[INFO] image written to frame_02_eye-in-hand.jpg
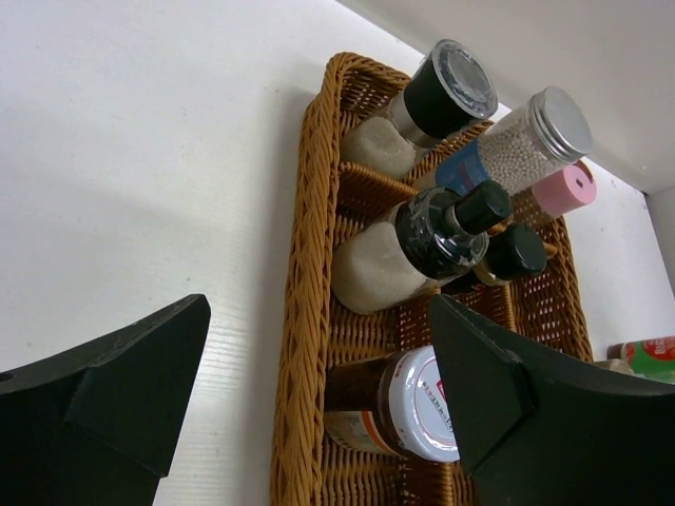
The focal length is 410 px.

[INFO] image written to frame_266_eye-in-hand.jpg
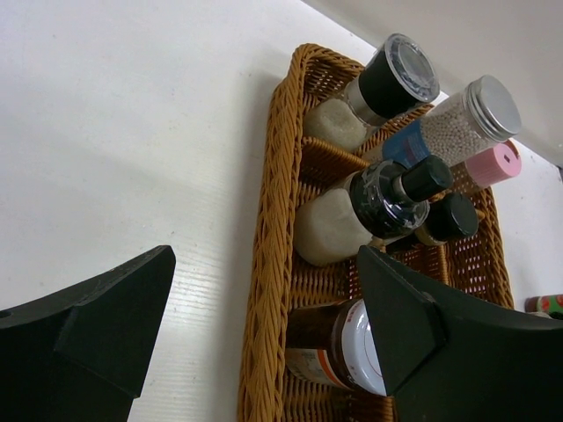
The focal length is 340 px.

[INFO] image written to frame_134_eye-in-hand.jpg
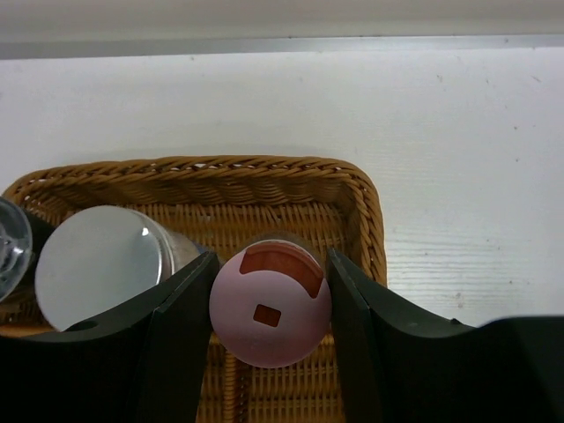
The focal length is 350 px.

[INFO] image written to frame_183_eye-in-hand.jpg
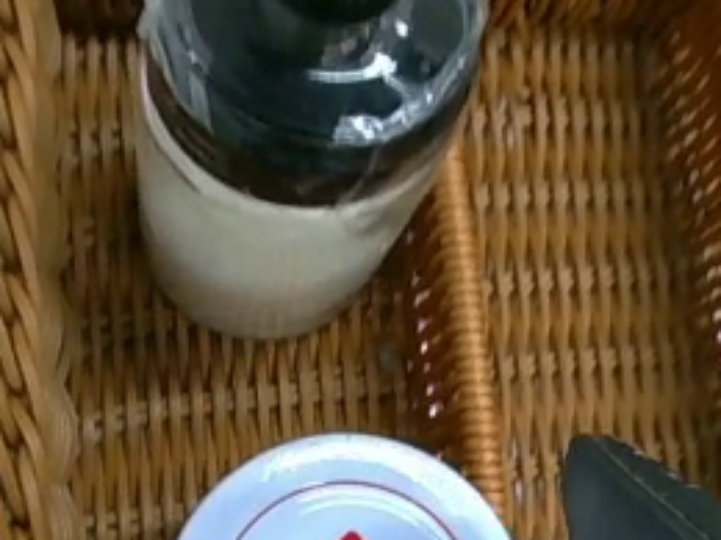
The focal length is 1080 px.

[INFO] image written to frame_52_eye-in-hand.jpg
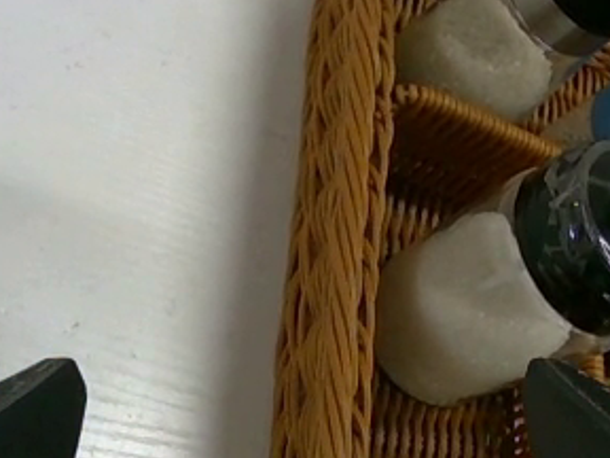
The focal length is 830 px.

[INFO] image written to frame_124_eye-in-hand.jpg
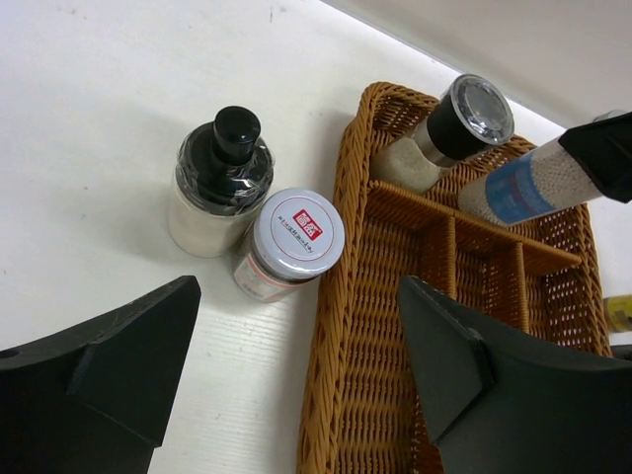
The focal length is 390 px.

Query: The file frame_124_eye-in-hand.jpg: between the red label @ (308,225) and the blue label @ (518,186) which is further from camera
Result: the blue label
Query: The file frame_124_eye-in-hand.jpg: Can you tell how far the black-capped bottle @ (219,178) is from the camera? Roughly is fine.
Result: 0.22 meters
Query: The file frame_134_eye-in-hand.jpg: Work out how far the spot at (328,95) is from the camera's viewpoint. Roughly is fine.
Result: 0.34 meters
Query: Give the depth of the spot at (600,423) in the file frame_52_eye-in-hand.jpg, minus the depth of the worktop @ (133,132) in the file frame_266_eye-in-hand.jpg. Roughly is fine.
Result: -0.18 meters
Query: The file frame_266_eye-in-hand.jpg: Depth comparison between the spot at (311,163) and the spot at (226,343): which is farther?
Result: the spot at (311,163)
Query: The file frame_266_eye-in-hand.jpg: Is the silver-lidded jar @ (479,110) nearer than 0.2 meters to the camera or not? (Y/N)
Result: N
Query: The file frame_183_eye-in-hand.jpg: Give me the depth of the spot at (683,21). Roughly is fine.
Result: 0.31 meters
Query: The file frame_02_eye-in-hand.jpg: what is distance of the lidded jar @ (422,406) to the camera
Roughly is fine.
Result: 0.21 meters
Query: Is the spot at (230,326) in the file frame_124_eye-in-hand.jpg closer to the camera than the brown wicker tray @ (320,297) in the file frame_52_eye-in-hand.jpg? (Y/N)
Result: N
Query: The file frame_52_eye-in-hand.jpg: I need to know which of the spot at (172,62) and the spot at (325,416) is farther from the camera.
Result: the spot at (172,62)
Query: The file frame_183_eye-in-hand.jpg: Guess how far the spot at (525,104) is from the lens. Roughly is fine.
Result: 0.32 meters
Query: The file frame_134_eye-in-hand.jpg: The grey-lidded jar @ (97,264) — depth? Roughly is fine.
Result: 0.15 meters
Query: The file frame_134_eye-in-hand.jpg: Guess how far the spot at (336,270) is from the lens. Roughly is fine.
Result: 0.12 meters
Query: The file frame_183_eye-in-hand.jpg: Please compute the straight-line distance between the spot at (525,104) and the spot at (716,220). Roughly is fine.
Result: 0.06 meters
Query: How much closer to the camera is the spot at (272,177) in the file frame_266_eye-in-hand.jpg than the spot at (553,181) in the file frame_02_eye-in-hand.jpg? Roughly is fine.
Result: 0.05 meters
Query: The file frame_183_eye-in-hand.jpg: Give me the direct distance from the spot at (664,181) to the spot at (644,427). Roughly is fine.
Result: 0.07 meters
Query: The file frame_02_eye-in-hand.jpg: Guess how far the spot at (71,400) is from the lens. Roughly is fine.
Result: 0.07 meters
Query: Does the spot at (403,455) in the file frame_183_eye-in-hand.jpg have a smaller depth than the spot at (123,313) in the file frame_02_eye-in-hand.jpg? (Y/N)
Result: Y
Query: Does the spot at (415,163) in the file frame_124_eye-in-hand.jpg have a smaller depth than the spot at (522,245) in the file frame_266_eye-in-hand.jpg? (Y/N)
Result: Y
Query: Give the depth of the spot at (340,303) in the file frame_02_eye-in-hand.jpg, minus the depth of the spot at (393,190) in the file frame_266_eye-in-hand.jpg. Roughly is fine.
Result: 0.09 meters
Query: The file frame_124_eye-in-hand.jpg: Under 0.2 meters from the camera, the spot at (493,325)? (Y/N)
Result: Y
